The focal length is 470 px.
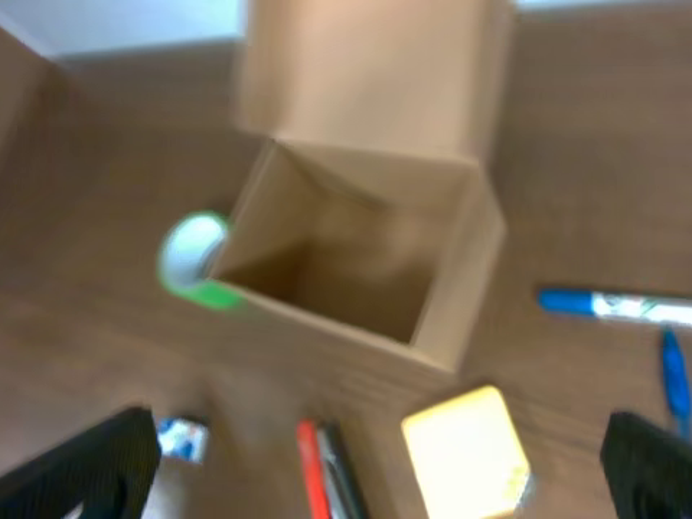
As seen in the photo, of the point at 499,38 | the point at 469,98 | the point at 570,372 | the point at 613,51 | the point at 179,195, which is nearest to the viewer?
the point at 499,38

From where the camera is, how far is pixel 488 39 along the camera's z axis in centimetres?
28.7

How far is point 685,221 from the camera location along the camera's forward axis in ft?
1.077

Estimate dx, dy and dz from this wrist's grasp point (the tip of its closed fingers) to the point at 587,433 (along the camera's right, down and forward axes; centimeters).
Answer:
(16.0, 8.6, 21.7)

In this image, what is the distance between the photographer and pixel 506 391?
1.133 ft

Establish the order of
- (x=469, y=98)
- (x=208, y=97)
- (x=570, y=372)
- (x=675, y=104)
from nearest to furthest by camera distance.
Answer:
(x=469, y=98), (x=570, y=372), (x=675, y=104), (x=208, y=97)

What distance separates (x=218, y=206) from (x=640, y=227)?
436 millimetres

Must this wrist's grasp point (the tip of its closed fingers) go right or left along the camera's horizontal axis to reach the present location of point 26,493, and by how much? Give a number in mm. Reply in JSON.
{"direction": "left", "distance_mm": 49}

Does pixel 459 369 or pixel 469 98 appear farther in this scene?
pixel 459 369

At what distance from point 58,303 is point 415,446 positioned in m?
0.518

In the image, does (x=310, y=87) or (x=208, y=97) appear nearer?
(x=310, y=87)

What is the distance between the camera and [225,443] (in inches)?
17.43

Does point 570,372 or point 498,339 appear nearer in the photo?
point 570,372

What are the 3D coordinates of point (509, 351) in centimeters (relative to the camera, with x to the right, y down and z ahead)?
(12.7, 7.1, 35.4)

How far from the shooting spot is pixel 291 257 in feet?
1.512

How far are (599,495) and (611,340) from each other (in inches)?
4.11

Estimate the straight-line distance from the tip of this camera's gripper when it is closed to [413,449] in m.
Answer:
0.280

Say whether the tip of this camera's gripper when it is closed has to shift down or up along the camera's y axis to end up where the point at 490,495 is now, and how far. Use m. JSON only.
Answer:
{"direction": "down", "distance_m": 0.127}

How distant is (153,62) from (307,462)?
0.653 meters

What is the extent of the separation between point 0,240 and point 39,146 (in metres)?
0.168

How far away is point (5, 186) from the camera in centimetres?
81.2

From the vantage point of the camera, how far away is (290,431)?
416 mm

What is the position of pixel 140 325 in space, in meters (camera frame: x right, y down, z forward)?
(-0.233, 0.075, 0.551)

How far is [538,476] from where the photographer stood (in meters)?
0.316

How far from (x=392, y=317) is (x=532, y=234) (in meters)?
0.138

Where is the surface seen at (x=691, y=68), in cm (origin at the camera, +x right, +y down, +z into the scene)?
(28.8, -16.0, 36.5)

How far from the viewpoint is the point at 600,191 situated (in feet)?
1.196
